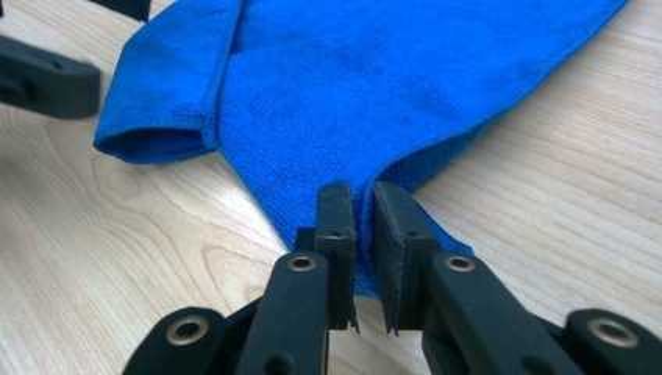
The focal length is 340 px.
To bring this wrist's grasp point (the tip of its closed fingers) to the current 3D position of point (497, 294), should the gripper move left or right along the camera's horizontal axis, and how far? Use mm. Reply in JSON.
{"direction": "right", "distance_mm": 21}

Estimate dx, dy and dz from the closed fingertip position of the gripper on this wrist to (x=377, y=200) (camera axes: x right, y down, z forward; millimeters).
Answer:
(4, -3, -17)

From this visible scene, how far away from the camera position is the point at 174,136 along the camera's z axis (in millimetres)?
168

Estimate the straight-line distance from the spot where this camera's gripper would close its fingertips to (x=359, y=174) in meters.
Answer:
0.022

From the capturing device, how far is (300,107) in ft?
0.558

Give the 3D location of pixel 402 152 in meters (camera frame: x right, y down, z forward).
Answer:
(0.029, -0.014, 0.138)

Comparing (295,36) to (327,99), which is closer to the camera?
(327,99)

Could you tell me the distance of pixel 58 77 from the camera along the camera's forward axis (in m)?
0.128

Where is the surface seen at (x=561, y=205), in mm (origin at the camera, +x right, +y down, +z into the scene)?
(90, 7, 132)

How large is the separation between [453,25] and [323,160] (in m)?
0.122

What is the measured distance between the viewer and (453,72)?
0.569 ft

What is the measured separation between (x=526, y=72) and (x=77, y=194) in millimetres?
235

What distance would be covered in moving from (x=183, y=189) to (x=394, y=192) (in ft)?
0.370

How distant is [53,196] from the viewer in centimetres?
17.7

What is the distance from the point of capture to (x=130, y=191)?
0.170 metres

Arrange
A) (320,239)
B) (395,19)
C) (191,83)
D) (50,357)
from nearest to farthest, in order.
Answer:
(320,239) < (50,357) < (191,83) < (395,19)

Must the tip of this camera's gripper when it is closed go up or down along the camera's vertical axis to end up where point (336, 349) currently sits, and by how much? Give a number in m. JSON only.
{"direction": "down", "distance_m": 0.050}

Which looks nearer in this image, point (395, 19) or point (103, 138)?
point (103, 138)

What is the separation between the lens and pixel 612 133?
0.477 feet

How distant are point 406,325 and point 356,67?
0.147m

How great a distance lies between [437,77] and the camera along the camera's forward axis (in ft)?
0.567

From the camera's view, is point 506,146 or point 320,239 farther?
point 506,146

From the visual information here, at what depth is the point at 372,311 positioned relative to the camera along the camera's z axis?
0.117m

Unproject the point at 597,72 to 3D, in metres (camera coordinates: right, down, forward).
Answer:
(0.131, -0.056, 0.165)

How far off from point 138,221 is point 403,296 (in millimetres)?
136

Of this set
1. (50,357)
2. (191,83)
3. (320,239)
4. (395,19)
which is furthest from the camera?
(395,19)

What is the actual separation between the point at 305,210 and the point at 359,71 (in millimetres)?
99
